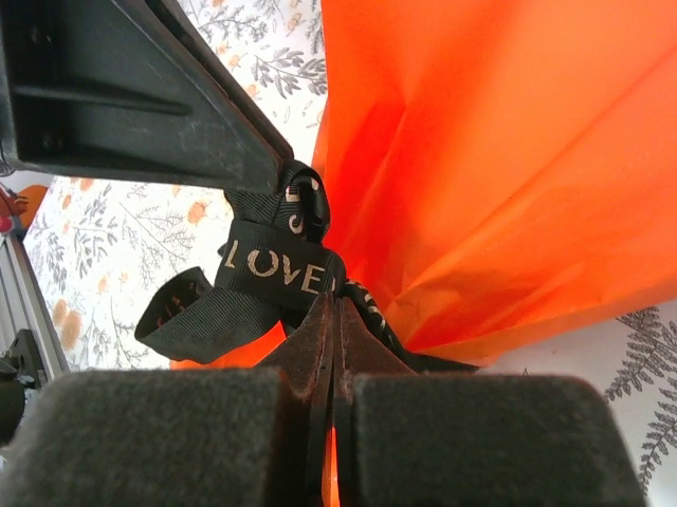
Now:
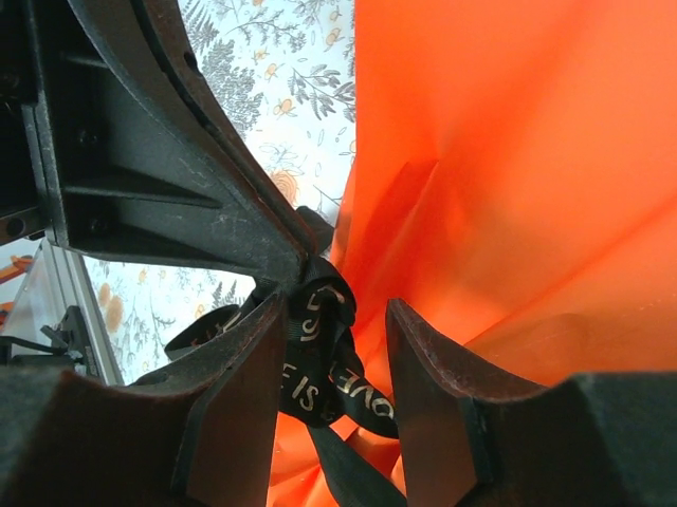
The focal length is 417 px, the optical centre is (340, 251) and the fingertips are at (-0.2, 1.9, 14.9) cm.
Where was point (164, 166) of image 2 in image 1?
[127, 72]
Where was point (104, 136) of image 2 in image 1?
[59, 41]
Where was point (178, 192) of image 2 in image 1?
[143, 98]
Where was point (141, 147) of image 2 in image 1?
[101, 52]
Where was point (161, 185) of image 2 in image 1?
[124, 93]
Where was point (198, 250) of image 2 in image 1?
[166, 166]
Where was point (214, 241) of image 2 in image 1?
[184, 153]
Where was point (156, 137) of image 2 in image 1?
[117, 40]
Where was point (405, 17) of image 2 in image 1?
out of view
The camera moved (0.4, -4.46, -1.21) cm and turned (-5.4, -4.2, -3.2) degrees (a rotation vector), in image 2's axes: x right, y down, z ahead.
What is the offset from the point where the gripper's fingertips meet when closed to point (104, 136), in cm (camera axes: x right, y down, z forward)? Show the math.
Match in image 1: (59, 41)
Lens distortion: small
Without the rotation = (59, 41) rotated by (5.4, 4.2, 3.2) degrees = (101, -15)
Parallax in y = -15 - 136 = -151 px
Pixels from centre = -15 - 251 = -266 px
Depth = (focal length * move down - pixels from centre * move ahead) / parallax = (417 * (-4.46) - (-266) * (-1.21)) / (-151) = (-1859.82 - 321.86) / (-151) = -2181.68 / (-151) = 14.4 cm
Right of the camera: about -8.3 cm
Down from the camera: about -4.0 cm
From the fingertips = (right, down, depth) - fingertips = (-8.3, -4.0, 14.4) - (-0.2, 1.9, 14.9) = (-8.1, -5.9, -0.5) cm
Would closing now pinch that exact spot? no
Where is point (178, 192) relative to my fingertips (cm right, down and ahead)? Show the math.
Match in image 1: (143, 98)
Lens distortion: small
Without the rotation = (143, 98) rotated by (5.4, 4.2, 3.2) degrees = (182, 47)
Parallax in y = 47 - 192 = -145 px
Pixels from centre = 47 - 251 = -204 px
Depth = (focal length * move down - pixels from centre * move ahead) / parallax = (417 * (-4.46) - (-204) * (-1.21)) / (-145) = (-1859.82 - 246.84) / (-145) = -2106.66 / (-145) = 14.5 cm
Right of the camera = (x - centre x) * depth / focal length = (178 - 340) * 14.5 / 417 = -5.6 cm
Down from the camera = (y - centre y) * depth / focal length = (192 - 251) * 14.5 / 417 = -2.1 cm
From the fingertips = (right, down, depth) - fingertips = (-5.6, -2.1, 14.5) - (-0.2, 1.9, 14.9) = (-5.4, -4.0, -0.4) cm
Would closing now pinch that exact spot? no
